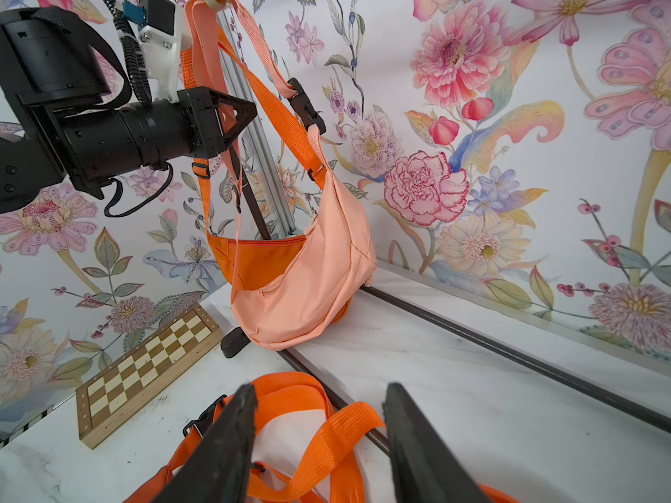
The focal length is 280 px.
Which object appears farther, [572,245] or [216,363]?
[216,363]

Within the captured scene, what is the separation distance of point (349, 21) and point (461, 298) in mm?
453

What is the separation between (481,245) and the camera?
1.534 feet

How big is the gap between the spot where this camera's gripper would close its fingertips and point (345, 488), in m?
0.28

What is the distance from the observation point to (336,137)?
0.56 metres

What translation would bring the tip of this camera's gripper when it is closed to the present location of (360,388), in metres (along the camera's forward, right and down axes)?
(0.310, 0.038, 0.132)

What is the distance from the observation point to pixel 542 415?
0.34m

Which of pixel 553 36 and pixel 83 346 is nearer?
pixel 553 36

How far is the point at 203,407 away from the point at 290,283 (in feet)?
0.75

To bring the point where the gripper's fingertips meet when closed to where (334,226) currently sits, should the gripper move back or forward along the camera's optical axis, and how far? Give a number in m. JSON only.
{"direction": "forward", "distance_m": 0.253}

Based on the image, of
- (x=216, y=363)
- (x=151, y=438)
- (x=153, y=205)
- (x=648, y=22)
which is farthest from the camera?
(x=153, y=205)

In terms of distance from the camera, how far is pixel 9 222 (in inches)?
18.24

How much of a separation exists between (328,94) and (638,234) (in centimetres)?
47.7

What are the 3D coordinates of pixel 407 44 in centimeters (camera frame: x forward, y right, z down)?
(38.7, 9.9, -26.8)

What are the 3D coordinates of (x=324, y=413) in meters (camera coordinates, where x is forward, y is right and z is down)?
(0.388, -0.017, 0.204)

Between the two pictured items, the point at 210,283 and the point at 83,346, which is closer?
the point at 83,346

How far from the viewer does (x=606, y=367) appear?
363 mm

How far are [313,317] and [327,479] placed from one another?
171 millimetres

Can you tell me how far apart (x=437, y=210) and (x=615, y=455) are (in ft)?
1.09

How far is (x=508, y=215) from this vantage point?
0.42 meters

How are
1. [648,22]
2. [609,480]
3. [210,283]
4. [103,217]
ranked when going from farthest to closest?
[210,283] → [103,217] → [609,480] → [648,22]

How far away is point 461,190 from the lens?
444 millimetres

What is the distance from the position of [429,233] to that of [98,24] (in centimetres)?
70.3

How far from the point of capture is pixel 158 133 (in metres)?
0.26

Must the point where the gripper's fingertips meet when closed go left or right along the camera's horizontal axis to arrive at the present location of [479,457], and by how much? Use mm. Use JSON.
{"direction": "right", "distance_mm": 158}

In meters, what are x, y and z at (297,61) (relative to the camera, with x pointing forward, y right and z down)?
(0.528, -0.075, -0.343)

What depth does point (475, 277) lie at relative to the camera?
500 millimetres
